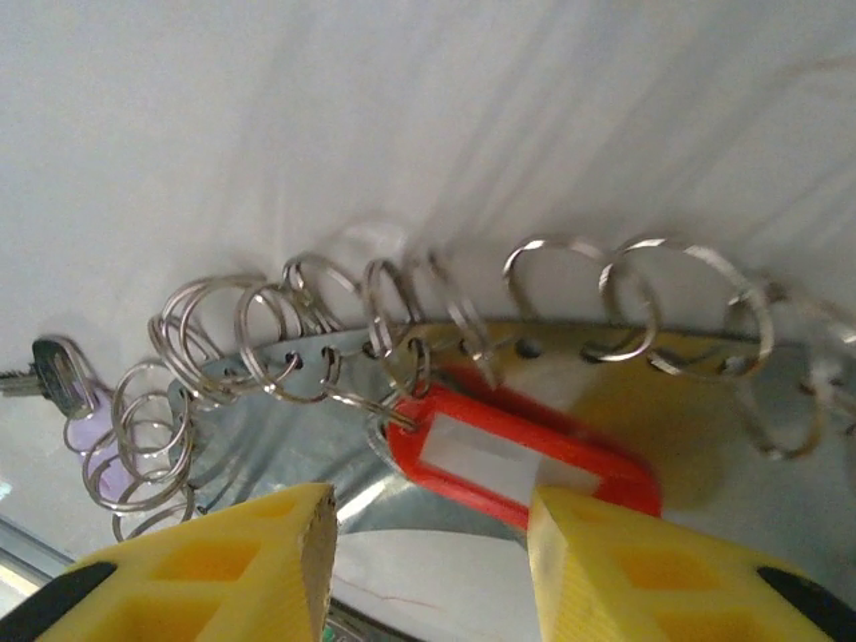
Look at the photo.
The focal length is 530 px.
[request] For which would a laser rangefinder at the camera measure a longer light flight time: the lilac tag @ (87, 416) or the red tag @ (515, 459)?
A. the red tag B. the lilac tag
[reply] B
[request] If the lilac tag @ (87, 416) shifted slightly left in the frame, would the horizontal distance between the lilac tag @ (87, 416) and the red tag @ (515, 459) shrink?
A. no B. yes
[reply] A
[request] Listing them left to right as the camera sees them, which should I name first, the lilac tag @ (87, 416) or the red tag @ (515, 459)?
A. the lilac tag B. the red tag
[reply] A
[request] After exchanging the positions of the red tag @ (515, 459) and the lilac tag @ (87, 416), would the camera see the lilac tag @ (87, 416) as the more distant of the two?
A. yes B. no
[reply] B
